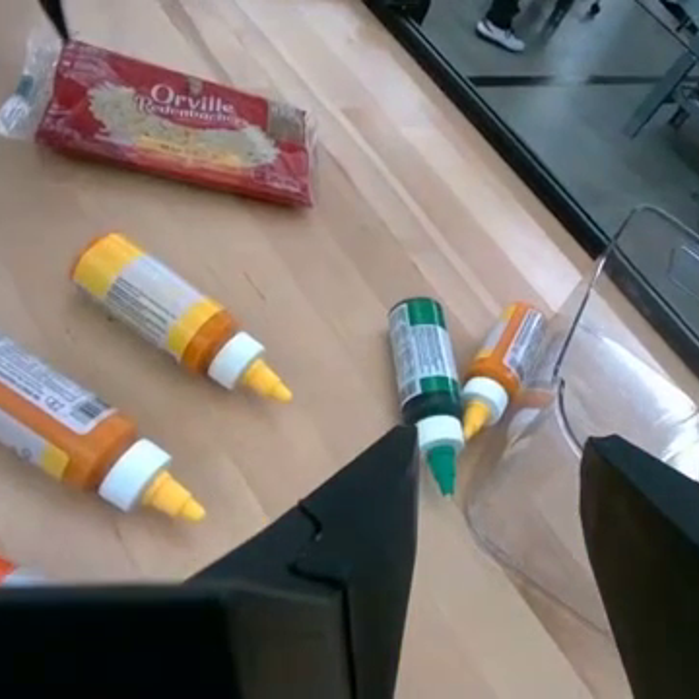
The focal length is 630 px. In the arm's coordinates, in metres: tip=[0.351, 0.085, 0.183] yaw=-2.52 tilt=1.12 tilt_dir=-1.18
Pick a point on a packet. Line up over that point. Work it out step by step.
Packet: at (173, 121)
Spot straight below the gripper: (253, 692)
Offset right in the picture ~ -0.118 m
Offset up in the picture ~ 0.316 m
Picture right, in the arm's axes = (cos(yaw), sin(yaw)) = (cos(-2.52), sin(-2.52)) = (-0.813, -0.582)
Picture up, in the arm's axes = (-sin(yaw), cos(yaw)) = (0.582, -0.813)
Move = offset right * picture right + offset up * picture up = -0.118 * (-0.813, -0.582) + 0.316 * (0.582, -0.813) = (0.280, -0.188) m
Target = tip + move = (0.351, 0.085) + (0.280, -0.188) = (0.631, -0.103) m
Distance to move = sqrt(0.280**2 + (-0.188)**2) = 0.337 m
Lined up already (within 0.02 m)? 0.337 >= 0.02, so no
